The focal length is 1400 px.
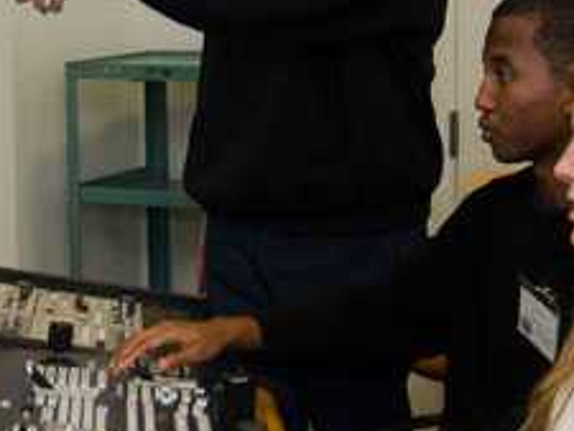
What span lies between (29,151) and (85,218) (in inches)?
14.8

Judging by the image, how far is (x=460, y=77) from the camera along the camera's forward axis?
352 centimetres

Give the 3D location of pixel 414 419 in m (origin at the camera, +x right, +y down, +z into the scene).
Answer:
(0.18, 0.29, 2.00)

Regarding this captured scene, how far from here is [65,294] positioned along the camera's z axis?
176 centimetres

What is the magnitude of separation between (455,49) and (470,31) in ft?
0.19

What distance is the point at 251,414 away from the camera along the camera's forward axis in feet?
4.47

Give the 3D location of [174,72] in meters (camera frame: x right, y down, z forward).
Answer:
(-0.26, -0.34, 3.27)

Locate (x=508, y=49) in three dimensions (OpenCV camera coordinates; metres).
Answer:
(0.28, -0.21, 1.82)

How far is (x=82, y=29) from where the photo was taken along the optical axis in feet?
11.4

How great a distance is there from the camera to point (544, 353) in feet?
5.78

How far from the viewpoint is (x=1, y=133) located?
315 centimetres

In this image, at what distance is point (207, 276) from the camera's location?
80.3 inches

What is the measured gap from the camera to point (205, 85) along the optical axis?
6.62ft

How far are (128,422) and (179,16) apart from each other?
59cm

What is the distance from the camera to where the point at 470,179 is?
337 centimetres
